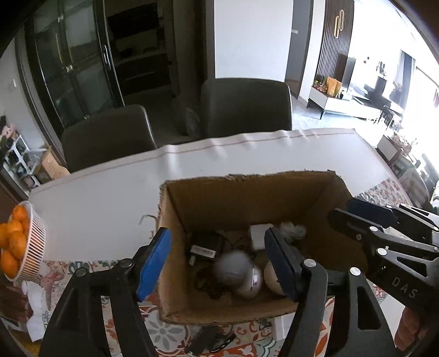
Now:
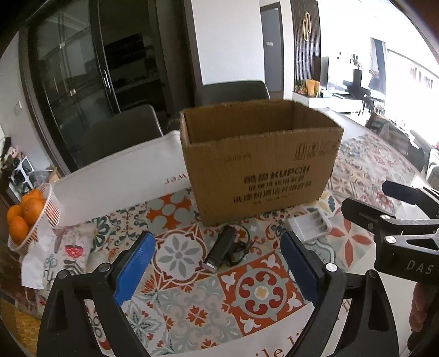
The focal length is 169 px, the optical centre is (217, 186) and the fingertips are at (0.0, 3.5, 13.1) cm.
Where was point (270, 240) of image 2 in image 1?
[252, 332]
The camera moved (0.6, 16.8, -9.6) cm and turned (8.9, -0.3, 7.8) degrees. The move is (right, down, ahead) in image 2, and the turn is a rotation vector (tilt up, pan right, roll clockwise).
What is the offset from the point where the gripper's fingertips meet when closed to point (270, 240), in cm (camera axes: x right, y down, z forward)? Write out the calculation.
Same point in image 1: (252, 332)
Lens distortion: too large to triangulate
Estimated depth ≈ 25.1 cm
Right of the camera ≈ 8.5 cm
Down from the camera ≈ 8.5 cm
From the fingertips = (right, down, depth) − fingertips = (8.5, 8.5, 25.1) − (0.0, 3.5, 13.1) = (8.5, 5.0, 12.0) cm
Between the fingers? no
